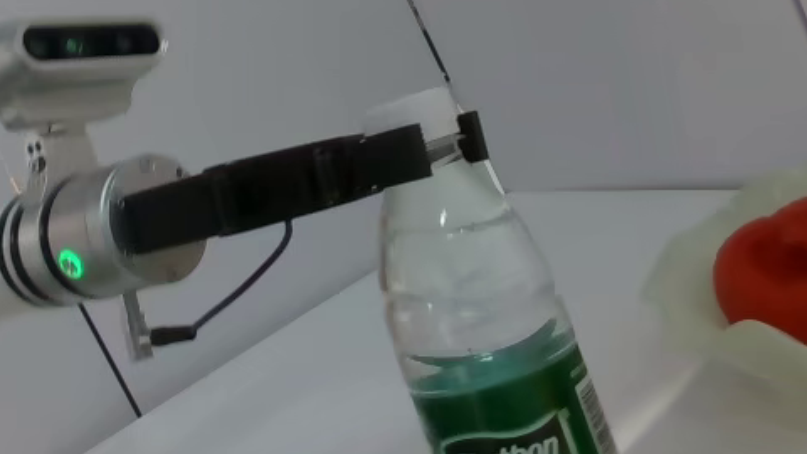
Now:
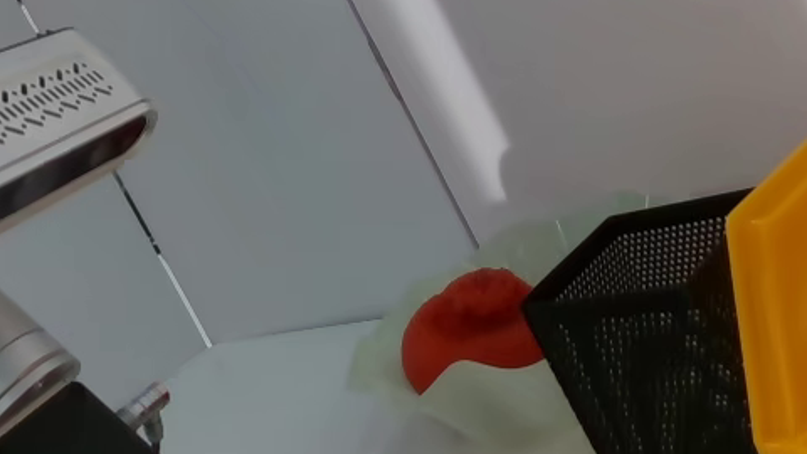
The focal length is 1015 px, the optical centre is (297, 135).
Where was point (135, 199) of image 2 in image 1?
[432, 36]
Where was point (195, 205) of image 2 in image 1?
[499, 48]
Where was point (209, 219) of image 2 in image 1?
[513, 63]
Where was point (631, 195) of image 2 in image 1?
out of view
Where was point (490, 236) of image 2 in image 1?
out of view
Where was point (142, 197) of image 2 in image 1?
[440, 35]
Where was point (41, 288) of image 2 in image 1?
[334, 122]
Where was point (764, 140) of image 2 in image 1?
out of view
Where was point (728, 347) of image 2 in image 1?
out of view
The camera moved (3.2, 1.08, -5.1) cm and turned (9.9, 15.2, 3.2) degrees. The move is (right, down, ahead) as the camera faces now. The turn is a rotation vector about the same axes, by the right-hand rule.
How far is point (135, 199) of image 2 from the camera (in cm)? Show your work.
In image 1: (432, 36)
Lens distortion: small
With the camera's turn undone = (432, 36) rotated by (-9.9, -15.2, -3.2) degrees = (160, 213)
Shift in x = 160 - 135 = 25 px
Pixels from centre = 160 - 297 = -137 px
Depth = (focal length * move right - pixels from centre * move ahead) / shift = (1015 * 3.2 - (-137) * (-5.1)) / 25 = (3248 - 698.7) / 25 = 2549.3 / 25 = 102.0 cm
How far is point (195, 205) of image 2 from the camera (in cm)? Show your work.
In image 1: (499, 48)
Lens distortion: small
With the camera's turn undone = (499, 48) rotated by (-9.9, -15.2, -3.2) degrees = (226, 221)
Shift in x = 226 - 195 = 31 px
Pixels from centre = 226 - 297 = -71 px
Depth = (focal length * move right - pixels from centre * move ahead) / shift = (1015 * 3.2 - (-71) * (-5.1)) / 31 = (3248 - 362.1) / 31 = 2885.9 / 31 = 93.1 cm
